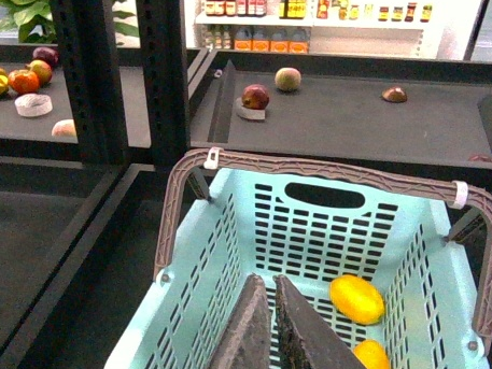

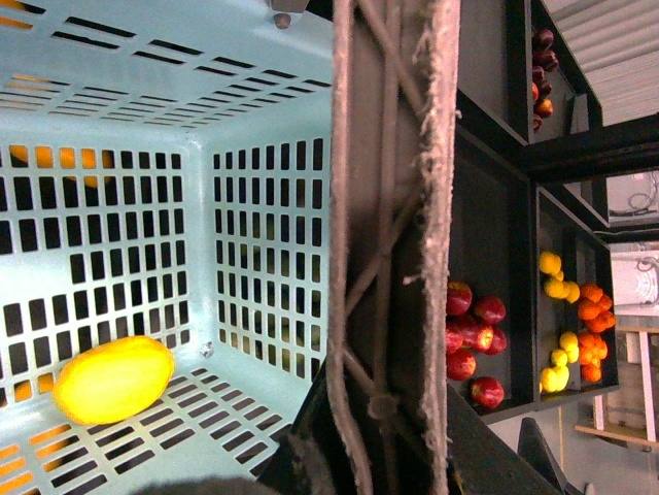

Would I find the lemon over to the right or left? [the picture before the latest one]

right

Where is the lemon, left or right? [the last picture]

left

